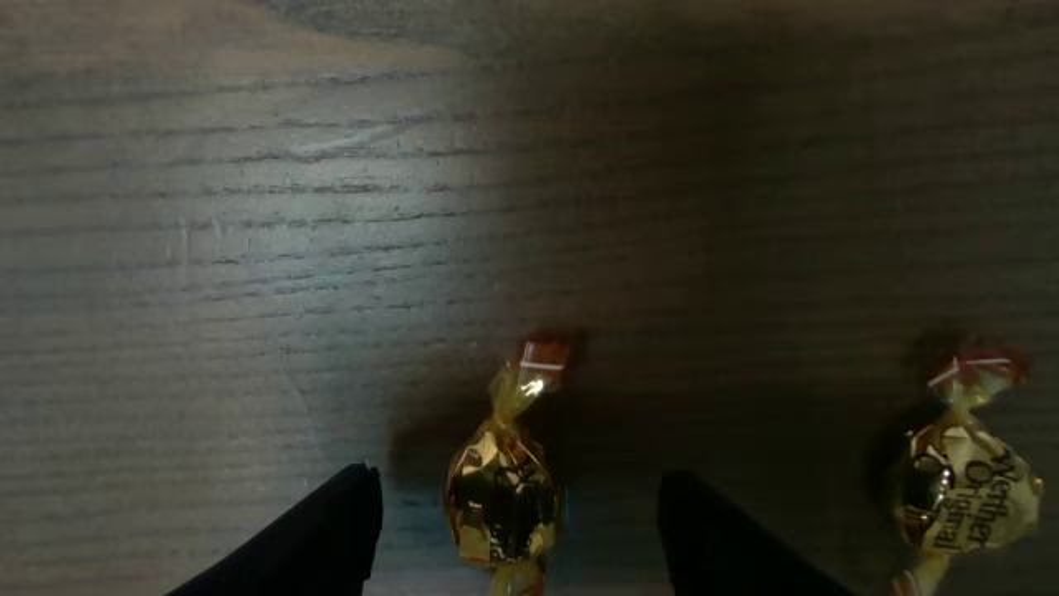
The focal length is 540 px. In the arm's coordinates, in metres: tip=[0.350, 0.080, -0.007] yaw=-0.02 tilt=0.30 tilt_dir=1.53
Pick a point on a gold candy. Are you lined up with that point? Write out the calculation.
Gold candy: at (500, 487)
Spot straight below the gripper: (528, 458)
Offset right in the image ≈ -0.004 m
Offset up in the image ≈ 0.004 m
Image right, in the arm's axes = (cos(yaw), sin(yaw)) = (cos(-0.02), sin(-0.02)) = (1.000, -0.020)
Image up, in the arm's axes = (-sin(yaw), cos(yaw)) = (0.020, 1.000)
Move = offset right × image right + offset up × image up = -0.004 × (1.000, -0.020) + 0.004 × (0.020, 1.000) = (-0.004, 0.004) m
Goal = tip + move = (0.350, 0.080) + (-0.004, 0.004) = (0.346, 0.084) m
Length of the move = √((-0.004)² + 0.004²) = 0.006 m
Lined up (within 0.02 m)? 0.006 < 0.02, so yes
